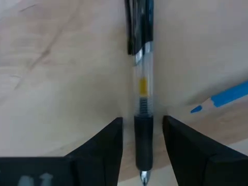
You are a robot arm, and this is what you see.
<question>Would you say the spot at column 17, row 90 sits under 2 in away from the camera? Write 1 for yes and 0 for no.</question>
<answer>0</answer>
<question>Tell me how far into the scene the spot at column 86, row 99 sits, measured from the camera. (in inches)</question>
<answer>4.3 in</answer>
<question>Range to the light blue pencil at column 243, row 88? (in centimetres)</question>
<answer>9.9 cm</answer>
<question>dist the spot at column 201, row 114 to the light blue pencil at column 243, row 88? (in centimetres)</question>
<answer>2.9 cm</answer>
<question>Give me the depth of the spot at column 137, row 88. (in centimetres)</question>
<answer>10.0 cm</answer>
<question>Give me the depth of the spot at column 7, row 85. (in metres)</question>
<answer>0.107 m</answer>
